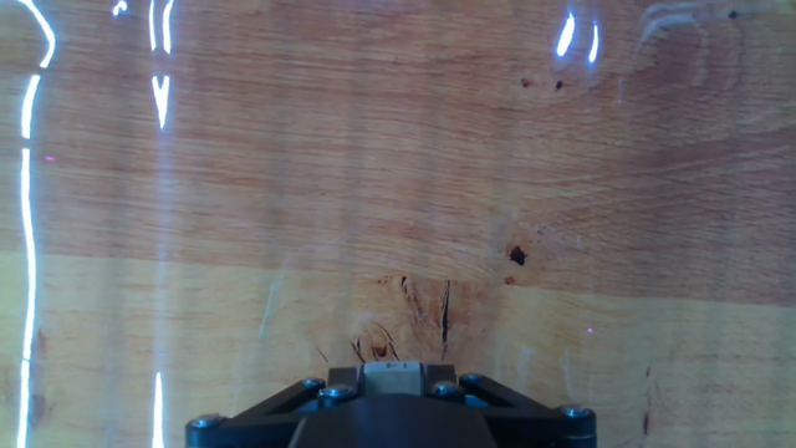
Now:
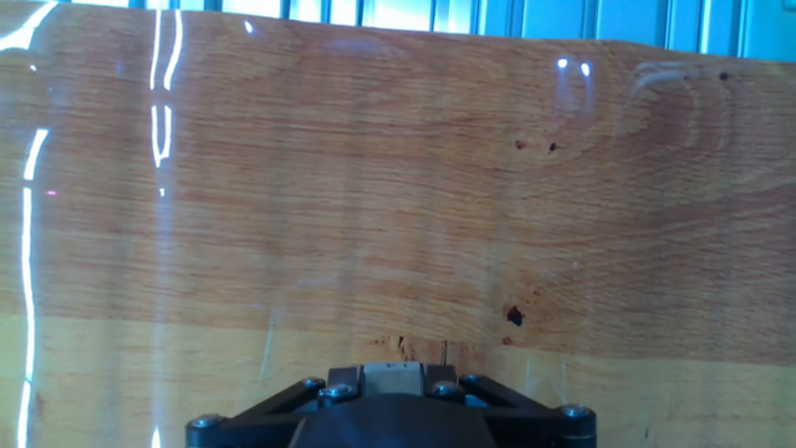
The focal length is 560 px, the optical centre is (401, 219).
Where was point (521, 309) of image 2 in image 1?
[524, 248]
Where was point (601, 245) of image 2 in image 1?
[605, 185]
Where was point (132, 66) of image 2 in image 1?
[131, 0]
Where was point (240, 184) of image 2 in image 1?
[242, 122]
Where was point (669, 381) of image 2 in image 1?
[671, 321]
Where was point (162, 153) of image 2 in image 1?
[161, 91]
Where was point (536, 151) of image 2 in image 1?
[542, 89]
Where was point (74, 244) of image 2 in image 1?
[74, 181]
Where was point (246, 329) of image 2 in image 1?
[249, 268]
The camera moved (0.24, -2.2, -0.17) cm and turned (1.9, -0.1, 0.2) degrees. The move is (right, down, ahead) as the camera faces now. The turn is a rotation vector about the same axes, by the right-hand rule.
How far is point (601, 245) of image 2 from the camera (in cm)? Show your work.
Same point in image 1: (605, 185)
Lens distortion: small
With the camera's turn undone = (605, 185) rotated by (-1.9, 0.1, -0.2) degrees = (606, 203)
Shift in y = 203 - 245 = -42 px
Pixels from centre = 203 - 219 = -16 px
Depth = (focal length * move down - pixels from centre * move ahead) / shift = (560 * (-2.2) - (-16) * (-0.17)) / (-42) = (-1232 - 2.72) / (-42) = -1234.72 / (-42) = 29.4 cm
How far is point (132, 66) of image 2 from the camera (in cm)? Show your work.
Same point in image 1: (131, 0)
Lens distortion: small
With the camera's turn undone = (131, 0) rotated by (-1.9, 0.1, -0.2) degrees = (135, 22)
Shift in y = 22 - 66 = -44 px
Pixels from centre = 22 - 219 = -197 px
Depth = (focal length * move down - pixels from centre * move ahead) / shift = (560 * (-2.2) - (-197) * (-0.17)) / (-44) = (-1232 - 33.49) / (-44) = -1265.49 / (-44) = 28.8 cm
